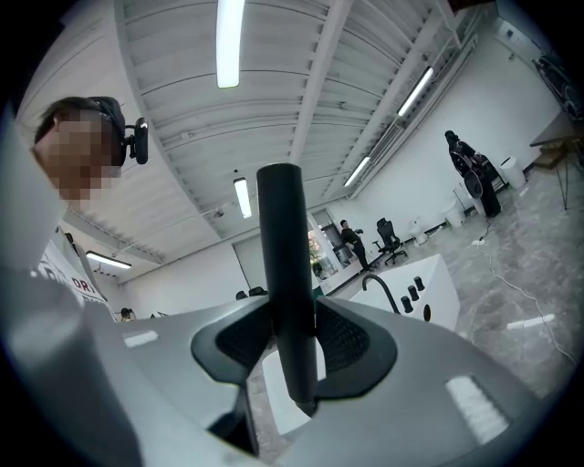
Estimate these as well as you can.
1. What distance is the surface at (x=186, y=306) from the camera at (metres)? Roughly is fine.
2.71
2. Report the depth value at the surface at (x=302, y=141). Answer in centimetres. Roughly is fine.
194
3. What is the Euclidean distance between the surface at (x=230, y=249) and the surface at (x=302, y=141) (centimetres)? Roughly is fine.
320
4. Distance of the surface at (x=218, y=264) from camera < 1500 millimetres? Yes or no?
No.
